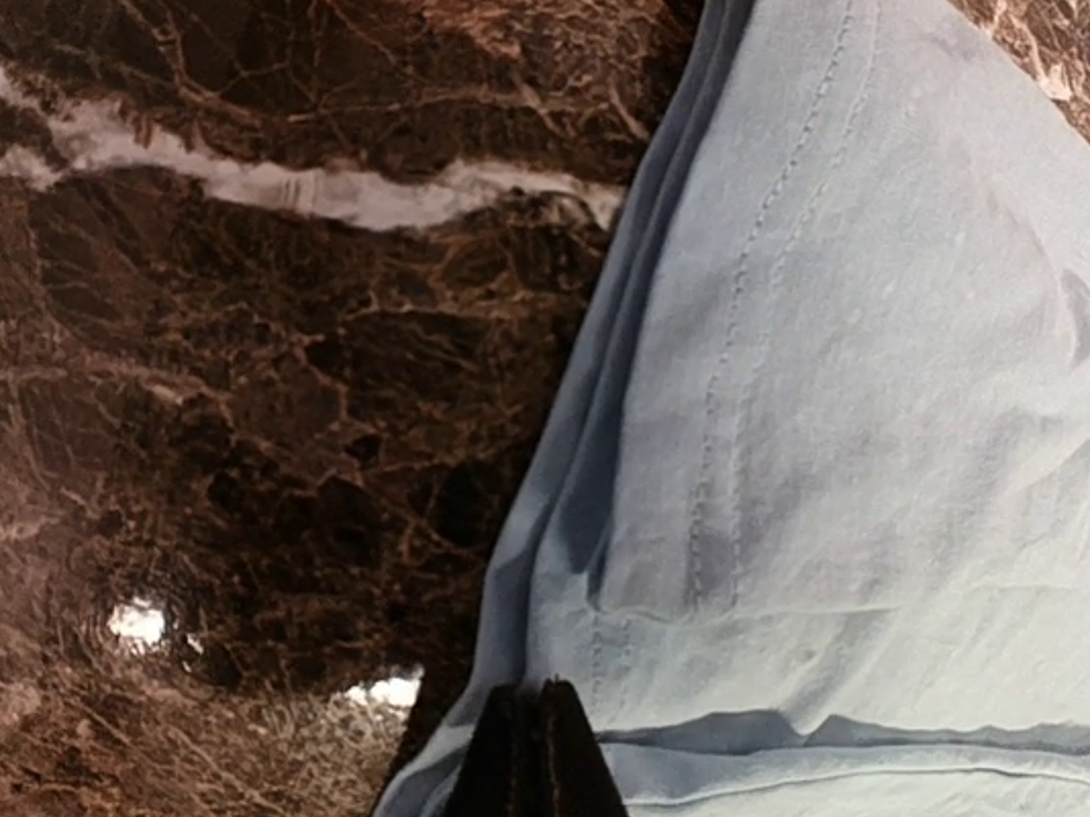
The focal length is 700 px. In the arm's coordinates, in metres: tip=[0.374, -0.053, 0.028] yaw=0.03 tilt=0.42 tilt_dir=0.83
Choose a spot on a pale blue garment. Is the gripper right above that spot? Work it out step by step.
Pale blue garment: at (846, 540)
Going straight down, the gripper lands at: (517, 681)
Offset right in the image ~ 0.055 m
Offset up in the image ~ 0.017 m
Image right, in the arm's axes = (cos(yaw), sin(yaw)) = (cos(0.03), sin(0.03)) = (1.000, 0.030)
Image up, in the arm's axes = (-sin(yaw), cos(yaw)) = (-0.030, 1.000)
Move = offset right * image right + offset up * image up = 0.055 * (1.000, 0.030) + 0.017 * (-0.030, 1.000) = (0.054, 0.019) m
Goal = tip + move = (0.374, -0.053) + (0.054, 0.019) = (0.428, -0.034) m
Length of the move = sqrt(0.054**2 + 0.019**2) = 0.057 m
Lined up (within 0.02 m)? 0.057 >= 0.02, so no
